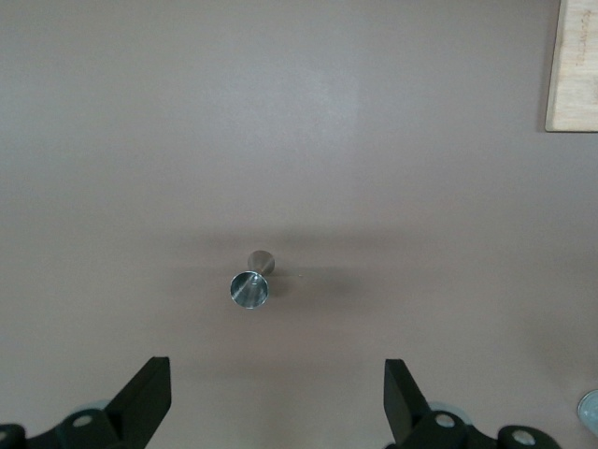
> Tell which is farther away: the jigger located at [252, 281] or the spot at pixel [207, 151].
spot at pixel [207, 151]
> Checking: how far is the spot at pixel [209, 91] from my camera right now? I need it in meters.
0.502
> Compute the depth of the spot at pixel [413, 396] in camera coordinates. I need it in meters.
0.119
> How far does the spot at pixel [204, 195] lie from the point of view of this shot? I need it in meters.
0.530
> Distance of the spot at pixel [151, 237] from the lens? I need it in meters.
0.541
